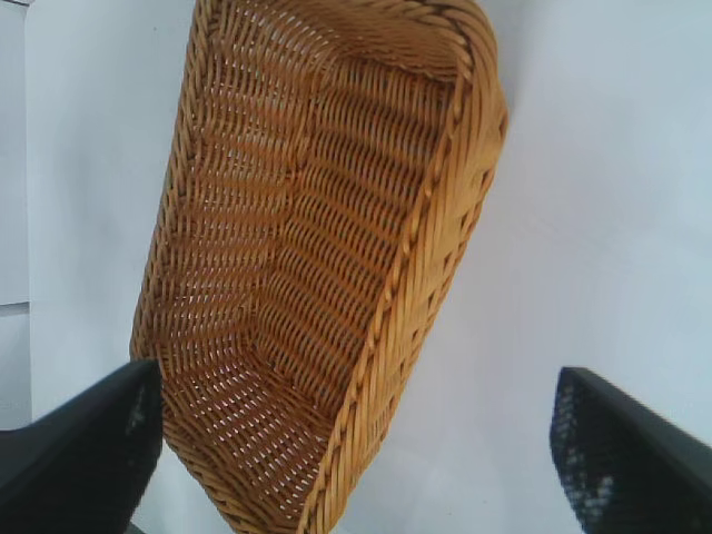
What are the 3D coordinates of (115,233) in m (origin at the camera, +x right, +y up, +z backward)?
(-0.237, 0.016, -0.545)

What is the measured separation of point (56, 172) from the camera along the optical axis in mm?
614

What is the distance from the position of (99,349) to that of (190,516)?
0.627ft

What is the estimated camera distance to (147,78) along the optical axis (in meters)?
0.498

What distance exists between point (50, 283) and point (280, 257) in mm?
377

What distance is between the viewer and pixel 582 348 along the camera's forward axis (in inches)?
10.63

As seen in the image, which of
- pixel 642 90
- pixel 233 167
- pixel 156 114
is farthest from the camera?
pixel 156 114

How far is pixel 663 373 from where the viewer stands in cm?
25.0

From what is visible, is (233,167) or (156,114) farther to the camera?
(156,114)

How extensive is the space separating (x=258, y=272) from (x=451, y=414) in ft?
0.544

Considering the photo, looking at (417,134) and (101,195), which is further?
(101,195)

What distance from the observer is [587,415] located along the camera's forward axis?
0.107 meters

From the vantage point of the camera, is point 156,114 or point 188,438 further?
point 156,114

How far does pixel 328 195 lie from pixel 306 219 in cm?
2.5

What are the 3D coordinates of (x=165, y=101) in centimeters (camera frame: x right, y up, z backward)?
(-16.8, 12.5, -48.4)

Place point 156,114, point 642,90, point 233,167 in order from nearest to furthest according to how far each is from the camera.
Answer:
point 642,90, point 233,167, point 156,114

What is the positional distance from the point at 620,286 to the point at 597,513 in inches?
6.91

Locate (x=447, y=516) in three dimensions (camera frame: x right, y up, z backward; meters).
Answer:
(0.045, -0.146, -0.316)

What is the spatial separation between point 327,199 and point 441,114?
0.314 ft

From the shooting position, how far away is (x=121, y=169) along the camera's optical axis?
1.748 feet

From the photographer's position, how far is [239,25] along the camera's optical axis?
0.320 meters

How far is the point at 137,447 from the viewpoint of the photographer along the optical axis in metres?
0.107

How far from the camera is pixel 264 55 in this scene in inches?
13.19
